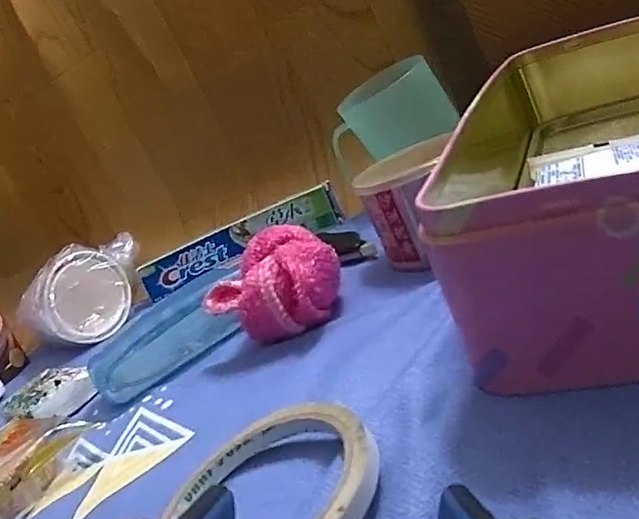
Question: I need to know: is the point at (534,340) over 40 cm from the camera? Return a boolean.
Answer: false

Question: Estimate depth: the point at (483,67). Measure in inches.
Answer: ~19.2 in

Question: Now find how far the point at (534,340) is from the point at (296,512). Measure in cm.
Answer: ~9.6 cm

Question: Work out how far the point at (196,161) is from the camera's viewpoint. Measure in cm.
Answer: ~61.2 cm

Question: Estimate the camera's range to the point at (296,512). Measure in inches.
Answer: ~7.4 in

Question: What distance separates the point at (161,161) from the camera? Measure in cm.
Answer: ~61.9 cm

